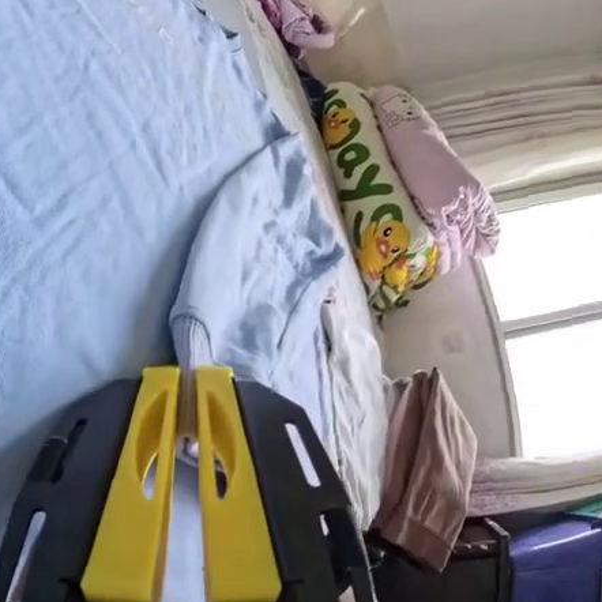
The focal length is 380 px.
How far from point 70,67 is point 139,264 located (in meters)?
0.126

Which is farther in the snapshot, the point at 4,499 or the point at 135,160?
the point at 135,160

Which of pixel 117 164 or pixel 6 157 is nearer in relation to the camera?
pixel 6 157

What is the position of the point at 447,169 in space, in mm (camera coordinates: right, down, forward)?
(565, -490, 1401)

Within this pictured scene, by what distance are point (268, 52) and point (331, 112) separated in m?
0.562

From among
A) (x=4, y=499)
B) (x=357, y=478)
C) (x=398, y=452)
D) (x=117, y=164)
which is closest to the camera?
(x=4, y=499)

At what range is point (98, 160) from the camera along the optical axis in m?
0.176

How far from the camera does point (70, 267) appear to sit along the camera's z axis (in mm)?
138

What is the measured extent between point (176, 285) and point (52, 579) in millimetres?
187

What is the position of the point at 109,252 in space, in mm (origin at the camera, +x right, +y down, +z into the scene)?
(-89, -25, 166)

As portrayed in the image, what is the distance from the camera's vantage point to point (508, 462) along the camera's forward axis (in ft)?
4.548

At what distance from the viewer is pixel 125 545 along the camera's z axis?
0.056m

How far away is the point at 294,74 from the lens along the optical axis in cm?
163.8

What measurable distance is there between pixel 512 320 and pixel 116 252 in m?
2.161

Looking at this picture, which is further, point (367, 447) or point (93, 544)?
point (367, 447)

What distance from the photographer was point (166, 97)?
28.1 cm

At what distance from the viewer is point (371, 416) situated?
73.5 centimetres

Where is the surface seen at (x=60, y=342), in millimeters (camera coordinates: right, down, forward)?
(-89, 14, 122)

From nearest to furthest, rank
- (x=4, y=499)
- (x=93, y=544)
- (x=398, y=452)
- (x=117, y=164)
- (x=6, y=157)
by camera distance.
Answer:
(x=93, y=544)
(x=4, y=499)
(x=6, y=157)
(x=117, y=164)
(x=398, y=452)

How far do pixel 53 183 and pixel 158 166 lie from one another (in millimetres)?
103

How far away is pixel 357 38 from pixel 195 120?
7.649 feet

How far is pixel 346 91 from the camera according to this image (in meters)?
1.723

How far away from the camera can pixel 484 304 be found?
186.2 cm
